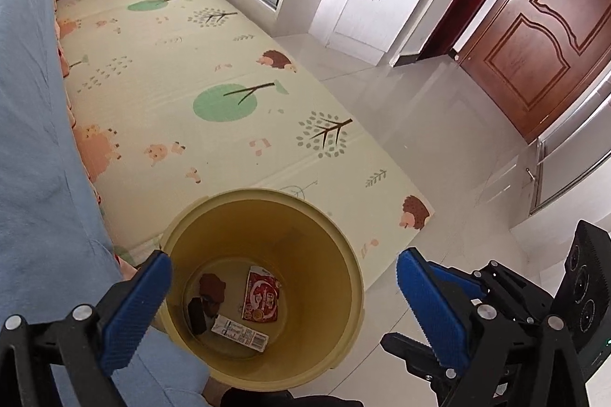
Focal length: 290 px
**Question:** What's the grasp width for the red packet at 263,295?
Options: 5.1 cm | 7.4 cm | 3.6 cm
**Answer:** 7.4 cm

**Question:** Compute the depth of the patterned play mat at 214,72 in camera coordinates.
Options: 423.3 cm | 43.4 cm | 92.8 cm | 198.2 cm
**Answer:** 92.8 cm

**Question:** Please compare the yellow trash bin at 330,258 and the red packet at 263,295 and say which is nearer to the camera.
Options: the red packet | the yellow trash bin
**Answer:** the yellow trash bin

